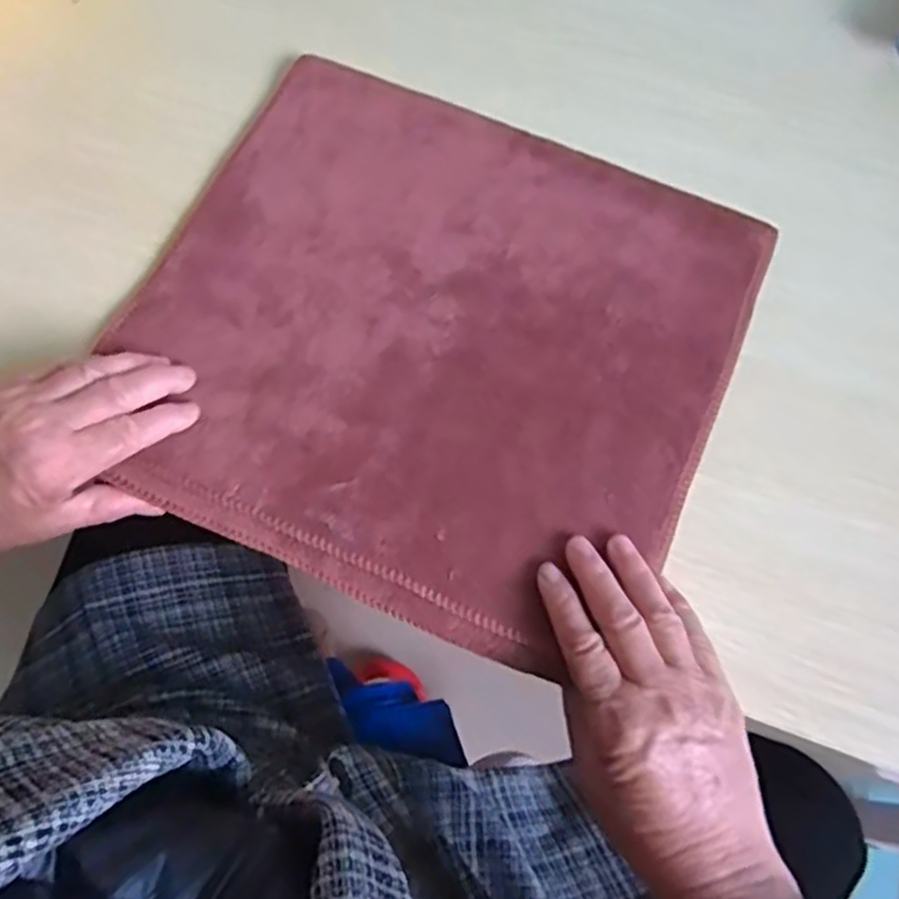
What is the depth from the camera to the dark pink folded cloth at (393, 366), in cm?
43.0
